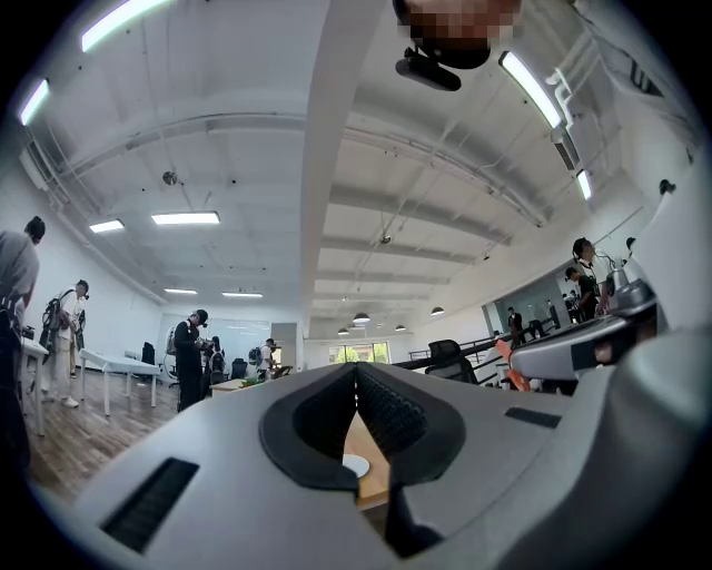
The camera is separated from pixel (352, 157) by 2132 millimetres.
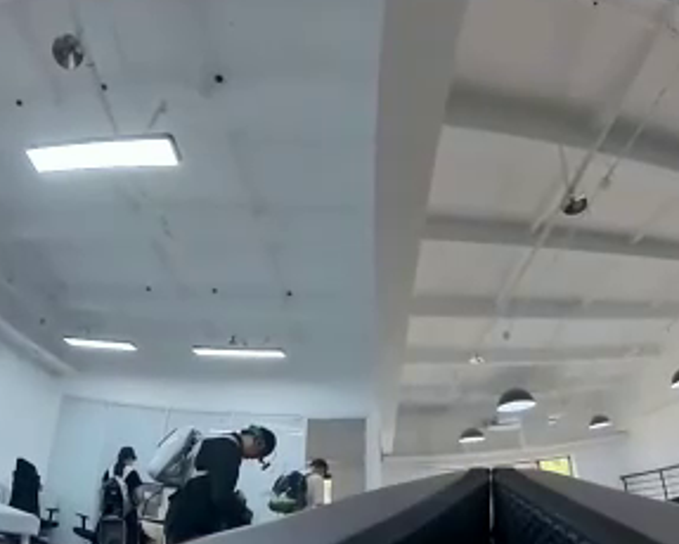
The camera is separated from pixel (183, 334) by 5989 millimetres.
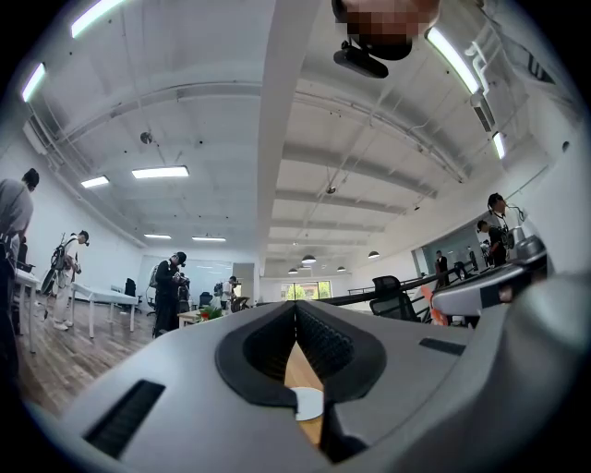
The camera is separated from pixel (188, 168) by 2594 millimetres.
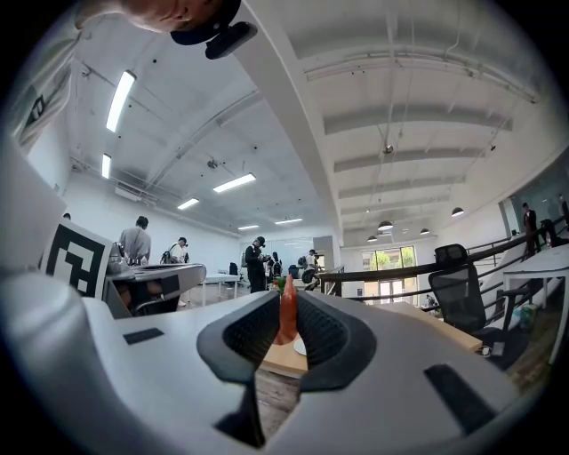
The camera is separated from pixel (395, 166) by 3147 millimetres.
